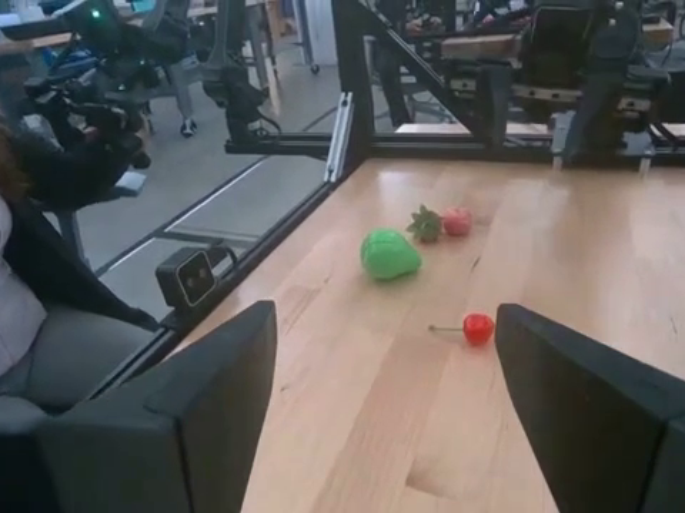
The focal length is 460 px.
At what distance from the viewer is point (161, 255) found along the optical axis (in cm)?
240.2

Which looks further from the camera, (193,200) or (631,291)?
(193,200)

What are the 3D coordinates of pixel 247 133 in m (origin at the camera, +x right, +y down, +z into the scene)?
(-0.179, -0.233, 0.873)

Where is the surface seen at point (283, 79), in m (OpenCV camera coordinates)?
(-0.650, -1.956, 5.081)

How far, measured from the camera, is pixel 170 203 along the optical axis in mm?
3024

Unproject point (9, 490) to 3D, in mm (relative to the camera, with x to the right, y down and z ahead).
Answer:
(-26, 19, 37)

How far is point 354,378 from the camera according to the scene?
0.36 meters

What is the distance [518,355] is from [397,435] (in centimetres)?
23.6

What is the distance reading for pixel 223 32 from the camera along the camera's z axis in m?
0.76

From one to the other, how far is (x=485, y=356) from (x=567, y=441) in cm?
29.4

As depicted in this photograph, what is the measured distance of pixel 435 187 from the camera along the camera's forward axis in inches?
25.71

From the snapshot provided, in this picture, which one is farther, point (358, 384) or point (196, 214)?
point (196, 214)

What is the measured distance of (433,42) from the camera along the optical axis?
199.3 cm

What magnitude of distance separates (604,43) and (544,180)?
0.26m

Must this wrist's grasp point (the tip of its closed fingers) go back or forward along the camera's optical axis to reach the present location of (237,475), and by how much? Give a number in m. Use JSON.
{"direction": "back", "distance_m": 0.032}

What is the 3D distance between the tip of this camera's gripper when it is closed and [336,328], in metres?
0.31

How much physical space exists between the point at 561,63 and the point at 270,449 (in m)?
0.40

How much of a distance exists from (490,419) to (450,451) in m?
0.04

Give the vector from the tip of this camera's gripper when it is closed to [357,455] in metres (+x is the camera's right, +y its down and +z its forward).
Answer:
(-0.001, 0.112, 0.192)

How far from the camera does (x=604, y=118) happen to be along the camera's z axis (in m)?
0.39

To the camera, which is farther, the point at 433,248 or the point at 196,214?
the point at 196,214

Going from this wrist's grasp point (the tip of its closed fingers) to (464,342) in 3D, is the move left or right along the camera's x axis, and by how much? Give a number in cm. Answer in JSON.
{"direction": "right", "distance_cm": 8.9}

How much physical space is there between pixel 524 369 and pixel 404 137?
73.7 centimetres

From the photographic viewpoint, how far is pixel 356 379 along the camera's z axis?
1.175 feet

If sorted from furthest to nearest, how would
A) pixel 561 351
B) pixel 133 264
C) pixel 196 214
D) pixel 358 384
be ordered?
pixel 196 214
pixel 133 264
pixel 358 384
pixel 561 351

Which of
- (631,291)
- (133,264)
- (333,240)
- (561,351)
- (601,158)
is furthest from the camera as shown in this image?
(133,264)

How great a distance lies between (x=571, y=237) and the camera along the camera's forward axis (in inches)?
19.51
